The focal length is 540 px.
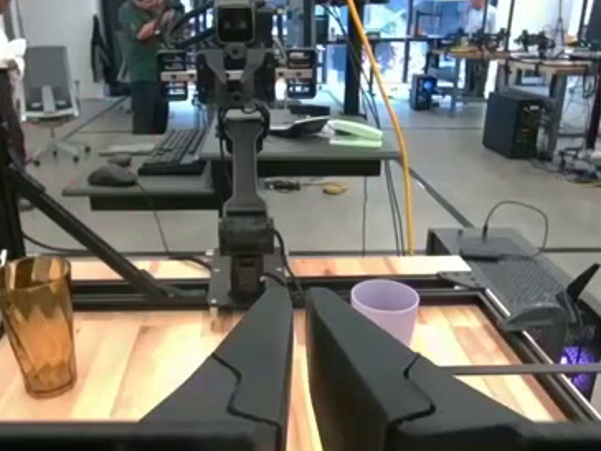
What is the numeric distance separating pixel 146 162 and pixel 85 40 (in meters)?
4.572

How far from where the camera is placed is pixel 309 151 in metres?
1.219

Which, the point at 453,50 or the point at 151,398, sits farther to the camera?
the point at 453,50

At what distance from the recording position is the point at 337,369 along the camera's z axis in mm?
89

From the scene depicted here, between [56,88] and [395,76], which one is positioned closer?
[56,88]

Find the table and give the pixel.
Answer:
(502,372)

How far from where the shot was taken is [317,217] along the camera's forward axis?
367.5 cm

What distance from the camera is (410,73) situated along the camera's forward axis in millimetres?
5627

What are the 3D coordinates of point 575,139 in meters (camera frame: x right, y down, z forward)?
(2.497, -0.787, 5.115)

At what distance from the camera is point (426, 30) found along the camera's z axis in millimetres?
5456

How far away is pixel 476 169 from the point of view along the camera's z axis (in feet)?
15.880

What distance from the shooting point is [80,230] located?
30.51 inches

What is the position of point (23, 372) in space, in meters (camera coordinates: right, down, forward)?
(-0.333, 0.177, 0.621)

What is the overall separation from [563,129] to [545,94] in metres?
0.427

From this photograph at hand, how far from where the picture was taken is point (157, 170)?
1289mm

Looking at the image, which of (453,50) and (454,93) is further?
(454,93)

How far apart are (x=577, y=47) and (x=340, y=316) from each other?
18.227ft

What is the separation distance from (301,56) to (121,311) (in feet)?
1.548
